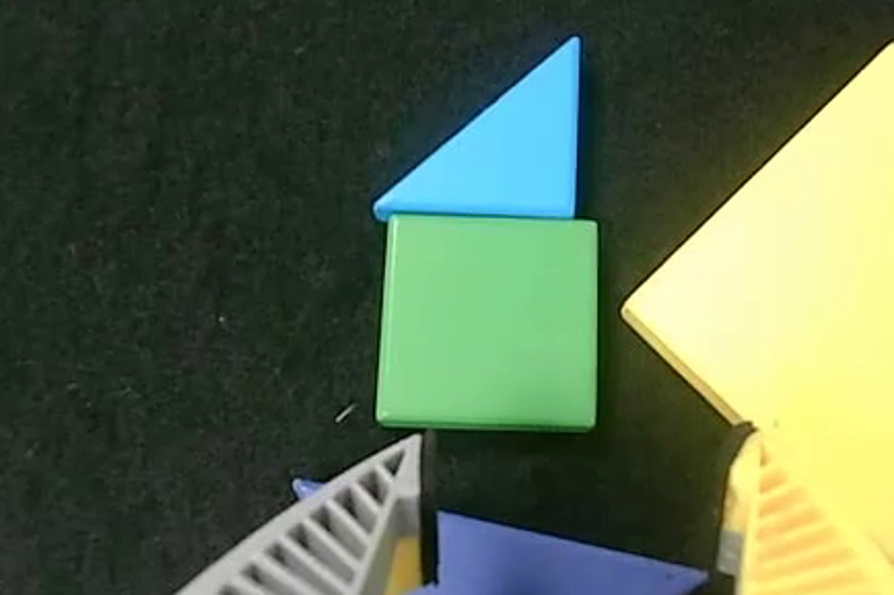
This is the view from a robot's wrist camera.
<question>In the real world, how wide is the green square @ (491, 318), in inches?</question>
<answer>1.4 in</answer>
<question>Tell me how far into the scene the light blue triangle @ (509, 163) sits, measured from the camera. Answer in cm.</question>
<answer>16.1 cm</answer>
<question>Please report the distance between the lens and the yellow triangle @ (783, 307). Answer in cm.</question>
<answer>15.4 cm</answer>
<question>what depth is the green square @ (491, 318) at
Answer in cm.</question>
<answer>15.3 cm</answer>
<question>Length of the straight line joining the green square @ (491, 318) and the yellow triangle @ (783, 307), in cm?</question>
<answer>4.8 cm</answer>
